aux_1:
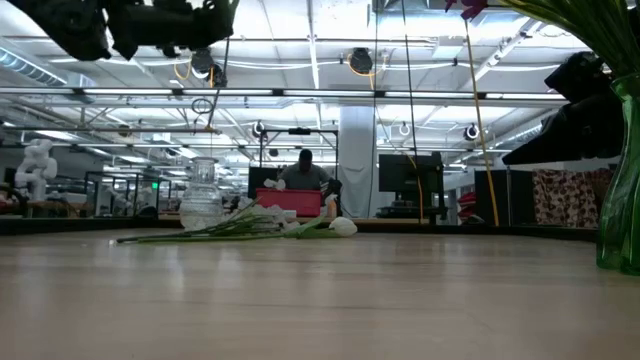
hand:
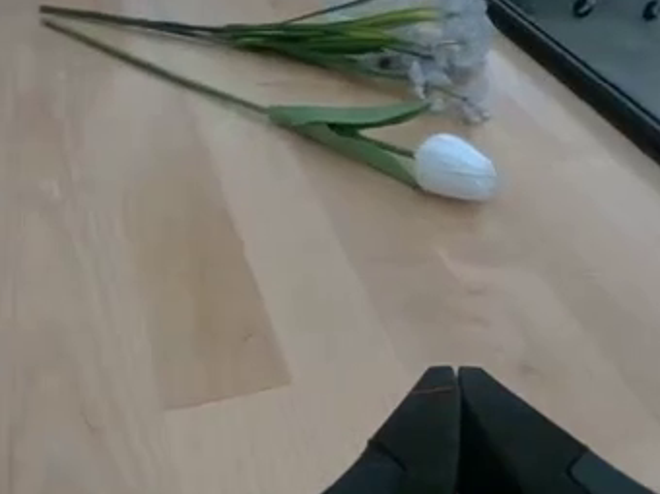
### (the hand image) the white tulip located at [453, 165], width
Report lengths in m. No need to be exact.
0.04

